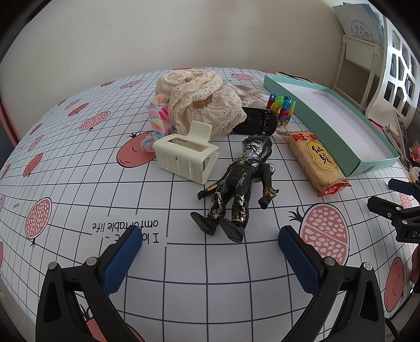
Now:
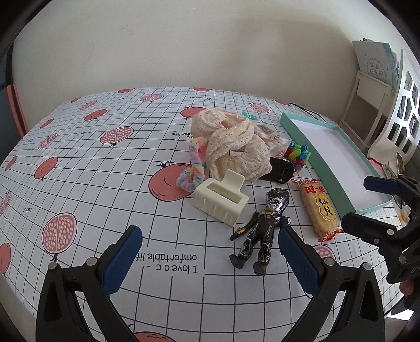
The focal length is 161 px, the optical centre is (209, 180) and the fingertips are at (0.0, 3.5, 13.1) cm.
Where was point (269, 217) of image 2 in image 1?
[243, 163]
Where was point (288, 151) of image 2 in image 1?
[269, 103]
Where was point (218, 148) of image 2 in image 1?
[178, 100]
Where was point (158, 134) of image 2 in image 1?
[132, 111]
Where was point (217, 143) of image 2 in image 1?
[176, 95]
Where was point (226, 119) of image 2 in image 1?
[191, 76]
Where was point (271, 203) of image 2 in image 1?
[246, 149]
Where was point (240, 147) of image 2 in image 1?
[205, 97]
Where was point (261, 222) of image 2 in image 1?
[234, 170]
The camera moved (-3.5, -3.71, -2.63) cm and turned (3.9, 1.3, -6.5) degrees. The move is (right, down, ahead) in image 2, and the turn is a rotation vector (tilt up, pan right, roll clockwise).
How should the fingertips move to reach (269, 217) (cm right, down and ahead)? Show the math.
Same point in image 1: (243, 163)
Lens distortion: small
Without the rotation = (243, 163) rotated by (-3.9, -1.3, 6.5) degrees = (240, 178)
Disparity in y = 178 - 217 = -39 px
Pixels from centre = 178 - 180 = -2 px
Depth = (focal length · move down - pixels from centre · move ahead) / disparity = (161 · (-3.71) - (-2) · (-2.63)) / (-39) = (-597.31 - 5.26) / (-39) = -602.57 / (-39) = 15.5 cm
Right of the camera ≈ 6.1 cm
Down from the camera ≈ 3.8 cm
Offset = (right, down, depth) - fingertips = (6.1, 3.8, 15.5) - (0.0, 3.5, 13.1) = (6.1, 0.3, 2.4) cm
Between the fingers? no
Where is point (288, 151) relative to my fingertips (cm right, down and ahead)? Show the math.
Same point in image 1: (269, 103)
Lens distortion: too large to triangulate
Depth ≈ 23.3 cm
Right of the camera ≈ 12.6 cm
Down from the camera ≈ -4.7 cm
Offset = (right, down, depth) - fingertips = (12.6, -4.7, 23.3) - (0.0, 3.5, 13.1) = (12.6, -8.2, 10.2) cm
Between the fingers? no
